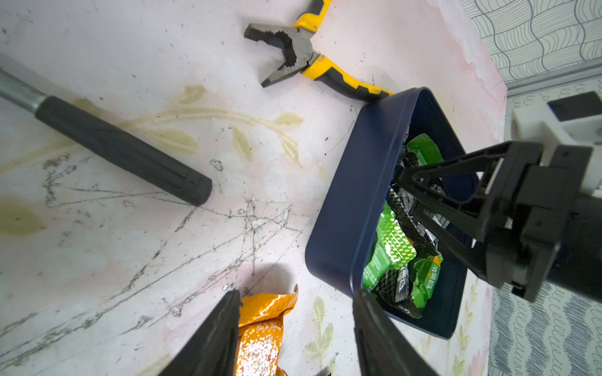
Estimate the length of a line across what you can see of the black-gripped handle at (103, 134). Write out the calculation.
Real size: about 1.5 cm
Edge pixels: (94, 152), (109, 123)
Apparent size = sqrt((109 - 94)^2 + (152 - 123)^2) = 33 px
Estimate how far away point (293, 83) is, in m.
0.181
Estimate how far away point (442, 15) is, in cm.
34.4
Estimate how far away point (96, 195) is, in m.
0.111
